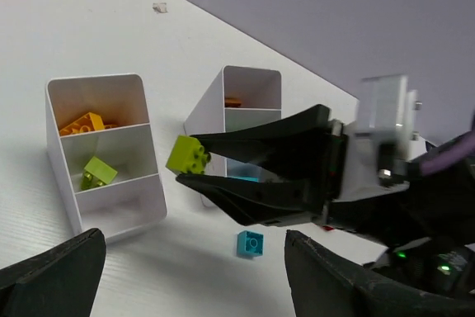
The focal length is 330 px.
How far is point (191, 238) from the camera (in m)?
0.454
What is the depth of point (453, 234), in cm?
24.2
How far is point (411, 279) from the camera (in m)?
0.259
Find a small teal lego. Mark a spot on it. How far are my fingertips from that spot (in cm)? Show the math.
Where the fingertips would meet: pixel (193, 236), depth ≈ 14.9 cm
Small teal lego: pixel (250, 242), depth ≈ 47.2 cm
Forward = object depth − fingertip depth = 47.2 − 14.9 = 32.3 cm
Right of the fingertips ≈ 7.1 cm
Down from the fingertips ≈ 4.4 cm
Total distance = √(forward² + right² + down²) = √(32.3² + 7.1² + 4.4²) = 33.4 cm
